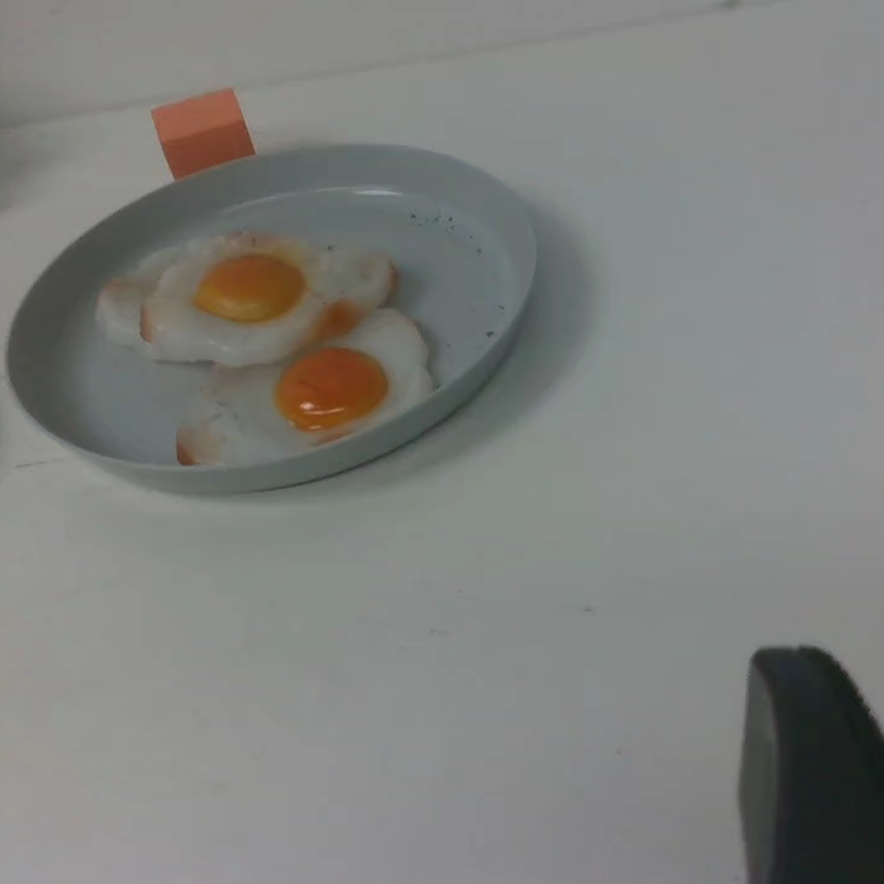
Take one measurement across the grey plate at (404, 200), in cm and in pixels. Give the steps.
Real size ≈ 18.5 cm
Opposite edges: (14, 394), (534, 246)
Size in pixels = √((534 − 14)² + (394 − 246)²) = 541 px
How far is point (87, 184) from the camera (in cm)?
50.9
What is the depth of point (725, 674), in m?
0.27
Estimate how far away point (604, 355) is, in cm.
36.7
